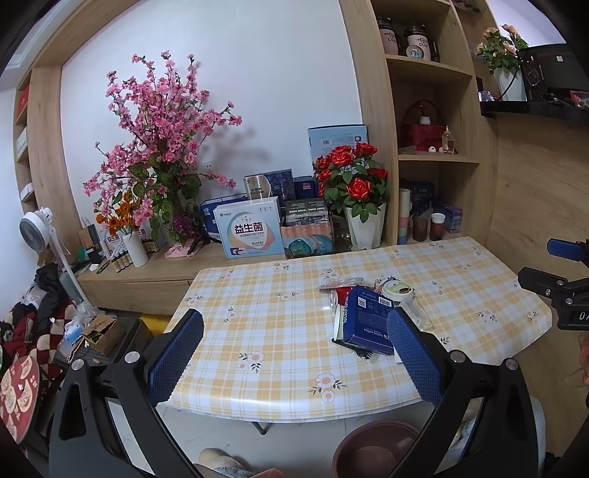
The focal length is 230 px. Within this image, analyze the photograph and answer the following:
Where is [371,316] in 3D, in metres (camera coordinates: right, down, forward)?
(0.173, 0.157, 0.461)

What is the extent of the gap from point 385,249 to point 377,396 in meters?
0.596

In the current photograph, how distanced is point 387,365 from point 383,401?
8.5 cm

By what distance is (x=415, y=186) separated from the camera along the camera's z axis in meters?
0.998

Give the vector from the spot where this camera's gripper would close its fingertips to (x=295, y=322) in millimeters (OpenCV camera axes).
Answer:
(6, 169, 439)

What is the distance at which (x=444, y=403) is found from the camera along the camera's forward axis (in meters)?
0.045

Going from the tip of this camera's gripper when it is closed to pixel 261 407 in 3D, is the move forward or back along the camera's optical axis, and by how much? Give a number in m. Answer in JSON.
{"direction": "forward", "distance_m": 0.234}

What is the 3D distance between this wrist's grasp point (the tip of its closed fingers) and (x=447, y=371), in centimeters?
9.2

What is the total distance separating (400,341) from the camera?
0.094 meters

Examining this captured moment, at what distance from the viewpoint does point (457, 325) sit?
441 millimetres

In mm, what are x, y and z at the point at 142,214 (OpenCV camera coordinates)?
(-558, -113, 703)

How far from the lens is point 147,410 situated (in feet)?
0.139

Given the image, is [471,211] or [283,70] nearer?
[471,211]

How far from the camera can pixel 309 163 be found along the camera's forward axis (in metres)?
1.073

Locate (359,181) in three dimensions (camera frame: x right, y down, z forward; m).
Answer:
(0.225, -0.213, 0.726)

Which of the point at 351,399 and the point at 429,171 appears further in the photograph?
the point at 429,171

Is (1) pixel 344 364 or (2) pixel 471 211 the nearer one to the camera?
(1) pixel 344 364

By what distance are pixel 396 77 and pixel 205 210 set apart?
44.85 inches

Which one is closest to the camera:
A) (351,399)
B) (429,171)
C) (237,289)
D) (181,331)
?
(181,331)

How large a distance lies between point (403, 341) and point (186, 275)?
3.272 feet

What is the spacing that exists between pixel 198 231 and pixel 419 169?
1.222 meters

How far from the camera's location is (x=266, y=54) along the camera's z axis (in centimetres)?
82.0

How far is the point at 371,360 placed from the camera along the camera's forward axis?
42.5cm

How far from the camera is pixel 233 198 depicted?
111.6cm

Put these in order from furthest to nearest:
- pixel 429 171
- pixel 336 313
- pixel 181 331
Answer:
pixel 429 171, pixel 336 313, pixel 181 331

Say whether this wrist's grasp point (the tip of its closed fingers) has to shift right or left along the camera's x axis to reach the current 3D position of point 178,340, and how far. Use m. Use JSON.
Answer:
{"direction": "left", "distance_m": 0.049}

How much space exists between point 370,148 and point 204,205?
0.827 metres
